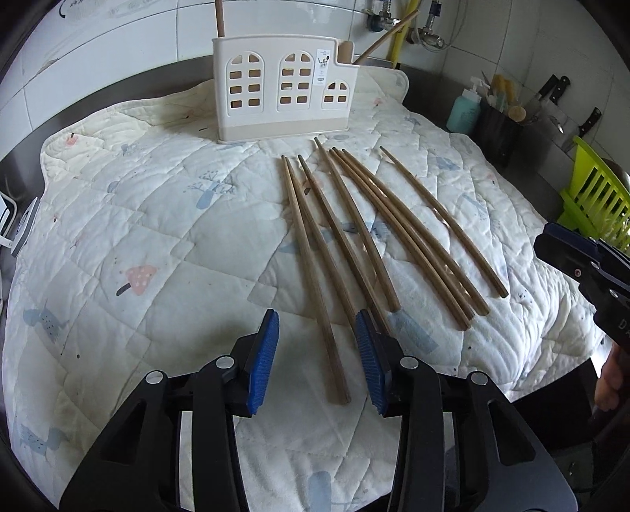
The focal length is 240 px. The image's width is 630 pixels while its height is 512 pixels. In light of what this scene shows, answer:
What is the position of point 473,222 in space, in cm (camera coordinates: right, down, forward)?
(17.3, -3.5, 22.7)

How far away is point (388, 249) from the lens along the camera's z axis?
0.188 metres

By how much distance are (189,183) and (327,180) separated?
14.2cm

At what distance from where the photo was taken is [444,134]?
0.392 meters

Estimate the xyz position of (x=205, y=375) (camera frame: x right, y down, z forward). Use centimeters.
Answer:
(-3.7, 4.0, 6.7)

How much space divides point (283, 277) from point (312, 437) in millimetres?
103

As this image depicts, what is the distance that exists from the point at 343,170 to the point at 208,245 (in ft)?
0.529

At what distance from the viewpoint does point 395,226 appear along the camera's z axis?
0.658 feet

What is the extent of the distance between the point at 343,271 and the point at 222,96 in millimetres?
244

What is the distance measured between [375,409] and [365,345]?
0.182 ft

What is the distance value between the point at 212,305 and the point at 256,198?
0.108 meters

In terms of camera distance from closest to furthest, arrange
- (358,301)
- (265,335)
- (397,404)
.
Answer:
(397,404) < (265,335) < (358,301)

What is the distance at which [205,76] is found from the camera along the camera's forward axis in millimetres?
289

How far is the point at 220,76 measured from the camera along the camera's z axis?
0.676 ft

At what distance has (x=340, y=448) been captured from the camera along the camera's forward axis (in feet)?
0.320

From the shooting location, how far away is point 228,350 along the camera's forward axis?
0.126 metres

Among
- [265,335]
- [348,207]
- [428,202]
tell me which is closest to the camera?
[265,335]

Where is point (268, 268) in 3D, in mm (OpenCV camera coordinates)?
(-33, 10, 165)

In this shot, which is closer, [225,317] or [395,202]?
[225,317]

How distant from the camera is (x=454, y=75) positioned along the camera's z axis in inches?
17.68

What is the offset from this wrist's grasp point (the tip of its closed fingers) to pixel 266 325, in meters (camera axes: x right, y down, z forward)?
(-0.023, -0.002, -0.026)

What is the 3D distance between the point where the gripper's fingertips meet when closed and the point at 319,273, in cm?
4.2

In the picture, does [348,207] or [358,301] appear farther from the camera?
[348,207]

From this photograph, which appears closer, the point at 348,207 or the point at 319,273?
the point at 319,273

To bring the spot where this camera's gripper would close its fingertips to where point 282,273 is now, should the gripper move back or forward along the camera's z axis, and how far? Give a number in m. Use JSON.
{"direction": "forward", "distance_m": 0.034}

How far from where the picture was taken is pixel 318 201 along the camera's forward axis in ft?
0.703

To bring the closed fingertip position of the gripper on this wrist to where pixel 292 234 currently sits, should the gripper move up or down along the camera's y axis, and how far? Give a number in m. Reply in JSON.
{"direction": "up", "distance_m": 0.050}
